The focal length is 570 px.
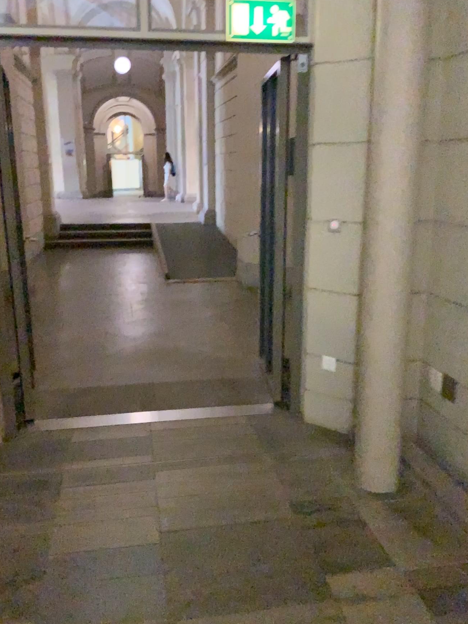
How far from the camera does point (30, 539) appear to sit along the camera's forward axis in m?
2.41

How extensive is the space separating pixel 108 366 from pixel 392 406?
2.44 metres

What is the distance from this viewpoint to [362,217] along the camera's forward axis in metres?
2.58

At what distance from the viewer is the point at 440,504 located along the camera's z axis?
8.80 ft

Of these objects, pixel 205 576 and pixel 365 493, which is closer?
pixel 205 576

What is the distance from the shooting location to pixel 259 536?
8.02 feet

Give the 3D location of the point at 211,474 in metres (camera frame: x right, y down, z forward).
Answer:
(-0.11, 0.82, 2.92)

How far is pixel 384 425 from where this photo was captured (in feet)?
8.79

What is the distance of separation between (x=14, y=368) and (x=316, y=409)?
5.82 feet

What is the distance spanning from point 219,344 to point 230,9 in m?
2.72

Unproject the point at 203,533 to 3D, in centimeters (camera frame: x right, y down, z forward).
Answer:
(-13, 94, 246)

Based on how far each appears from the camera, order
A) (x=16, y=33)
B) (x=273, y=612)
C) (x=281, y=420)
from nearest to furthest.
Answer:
(x=273, y=612) → (x=16, y=33) → (x=281, y=420)

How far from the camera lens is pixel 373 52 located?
242cm

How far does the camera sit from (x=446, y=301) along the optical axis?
2.96 m

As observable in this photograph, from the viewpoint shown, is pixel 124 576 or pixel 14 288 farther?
pixel 14 288

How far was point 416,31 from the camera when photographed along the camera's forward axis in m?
2.74

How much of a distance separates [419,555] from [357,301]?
1.11 m

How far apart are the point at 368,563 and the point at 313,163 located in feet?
6.68

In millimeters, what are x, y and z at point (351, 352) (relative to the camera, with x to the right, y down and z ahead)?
(639, 220, 3127)

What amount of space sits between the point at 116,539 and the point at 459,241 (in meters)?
2.11

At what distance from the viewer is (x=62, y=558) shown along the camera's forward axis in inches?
90.7

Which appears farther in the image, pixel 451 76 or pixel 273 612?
pixel 451 76

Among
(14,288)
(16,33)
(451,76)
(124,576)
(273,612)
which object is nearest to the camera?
(273,612)
